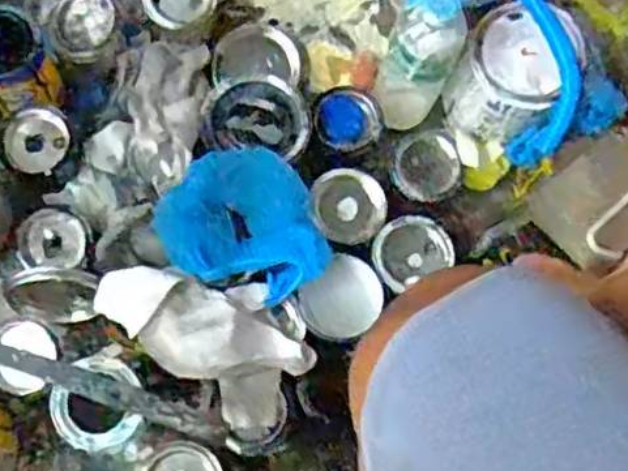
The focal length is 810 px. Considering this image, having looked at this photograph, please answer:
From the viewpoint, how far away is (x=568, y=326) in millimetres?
357

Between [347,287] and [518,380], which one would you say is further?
[347,287]

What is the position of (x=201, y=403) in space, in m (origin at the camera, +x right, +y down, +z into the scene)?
(-0.104, 0.156, 0.746)

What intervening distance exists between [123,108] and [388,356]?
0.502 m

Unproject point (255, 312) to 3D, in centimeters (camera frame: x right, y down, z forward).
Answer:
(-5.2, 6.8, 71.6)

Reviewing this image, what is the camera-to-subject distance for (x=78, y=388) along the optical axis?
638 mm

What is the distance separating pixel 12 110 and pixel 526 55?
0.475 metres

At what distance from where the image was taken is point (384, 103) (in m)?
0.842

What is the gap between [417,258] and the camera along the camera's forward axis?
30.14 inches

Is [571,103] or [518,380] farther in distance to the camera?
[571,103]

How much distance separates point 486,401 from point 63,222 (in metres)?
0.496

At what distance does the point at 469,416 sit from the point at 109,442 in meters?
0.380

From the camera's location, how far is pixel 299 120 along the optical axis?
744mm

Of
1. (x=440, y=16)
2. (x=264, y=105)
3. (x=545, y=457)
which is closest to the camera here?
(x=545, y=457)

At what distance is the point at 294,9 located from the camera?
0.888m

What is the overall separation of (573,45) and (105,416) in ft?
1.694

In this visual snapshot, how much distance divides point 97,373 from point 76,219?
16.0 centimetres

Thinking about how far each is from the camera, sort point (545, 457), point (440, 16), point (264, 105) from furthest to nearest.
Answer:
point (264, 105), point (440, 16), point (545, 457)

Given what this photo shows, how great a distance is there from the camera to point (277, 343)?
2.323ft

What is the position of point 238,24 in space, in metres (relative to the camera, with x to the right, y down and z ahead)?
(-0.082, -0.229, 0.875)

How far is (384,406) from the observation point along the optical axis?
14.36 inches

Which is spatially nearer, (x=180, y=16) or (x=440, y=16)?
(x=440, y=16)

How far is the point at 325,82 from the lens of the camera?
861 millimetres
